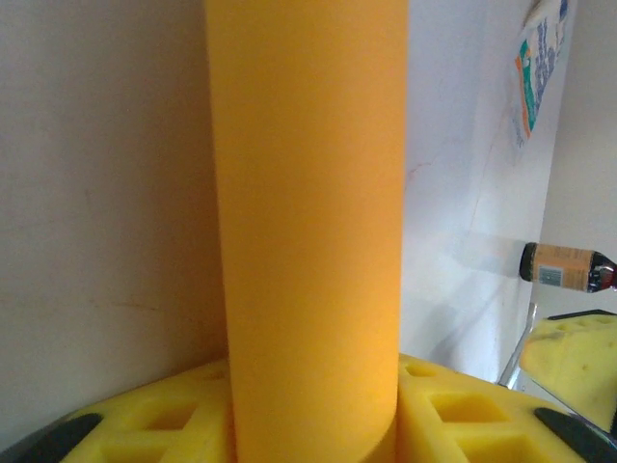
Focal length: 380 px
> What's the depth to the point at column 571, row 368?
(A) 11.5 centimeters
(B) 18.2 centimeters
(B)
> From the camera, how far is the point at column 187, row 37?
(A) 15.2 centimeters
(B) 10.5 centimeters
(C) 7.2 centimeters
(C)
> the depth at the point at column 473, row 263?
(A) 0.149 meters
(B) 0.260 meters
(B)
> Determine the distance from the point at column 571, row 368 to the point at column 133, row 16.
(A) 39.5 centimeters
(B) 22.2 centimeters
(B)
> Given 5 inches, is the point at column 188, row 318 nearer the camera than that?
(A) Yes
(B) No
(A)
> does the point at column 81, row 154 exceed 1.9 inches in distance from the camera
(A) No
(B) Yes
(B)
